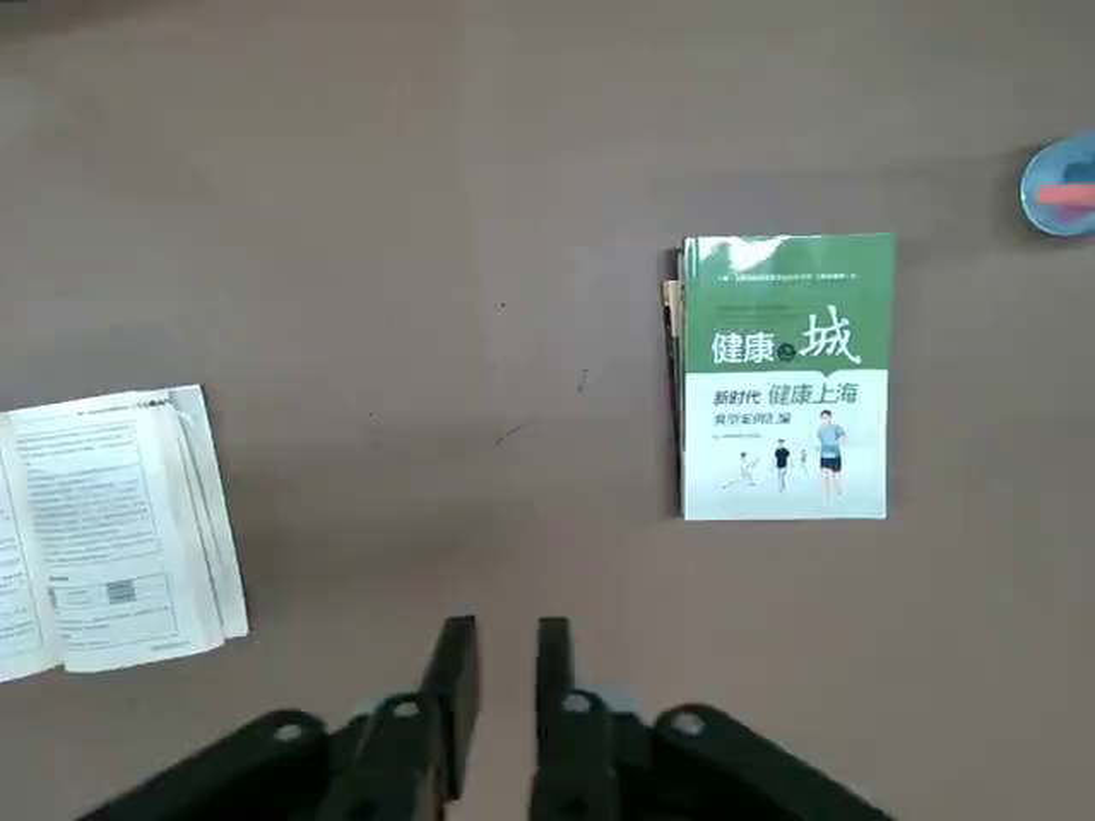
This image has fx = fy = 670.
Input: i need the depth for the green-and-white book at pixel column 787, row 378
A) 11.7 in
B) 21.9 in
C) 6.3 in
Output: B
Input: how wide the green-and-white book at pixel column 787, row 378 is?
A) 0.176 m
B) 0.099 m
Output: A
